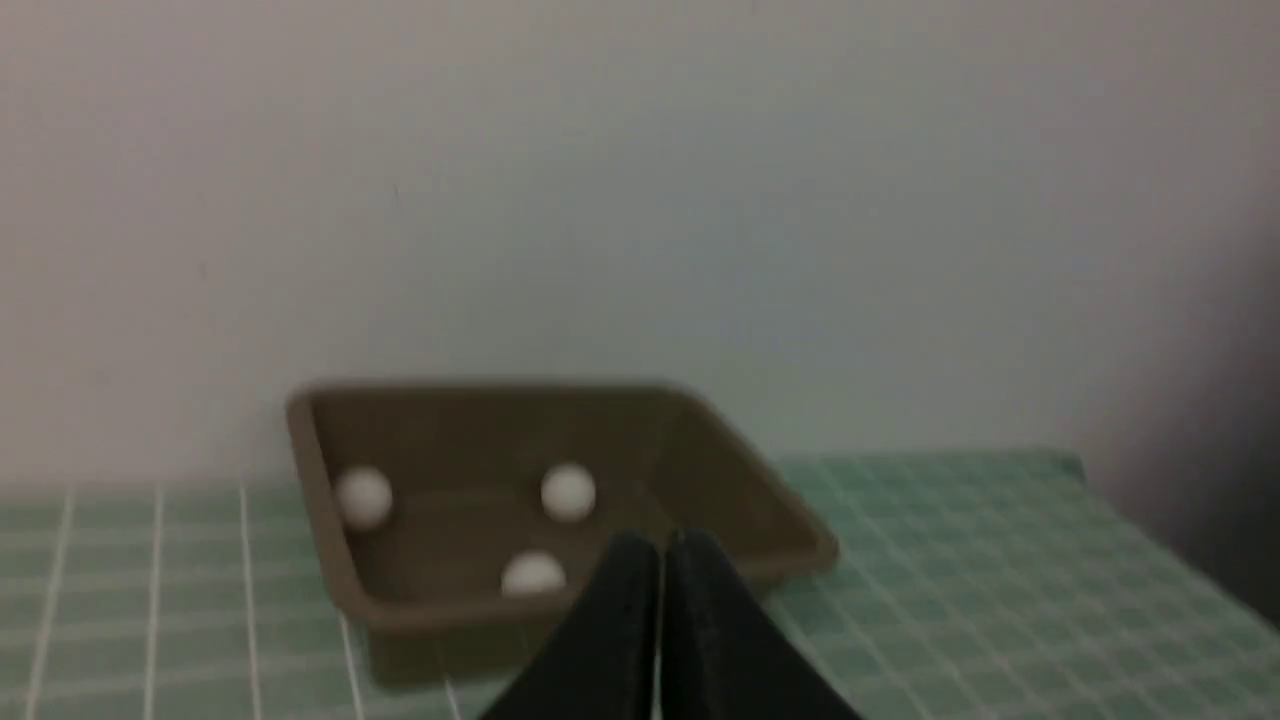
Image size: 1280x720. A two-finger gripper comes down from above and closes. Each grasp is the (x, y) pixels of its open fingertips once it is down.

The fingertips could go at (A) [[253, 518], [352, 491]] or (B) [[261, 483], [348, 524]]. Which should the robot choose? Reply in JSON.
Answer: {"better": "B", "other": "off_balance"}

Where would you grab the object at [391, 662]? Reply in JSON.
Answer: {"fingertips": [[279, 603], [361, 551]]}

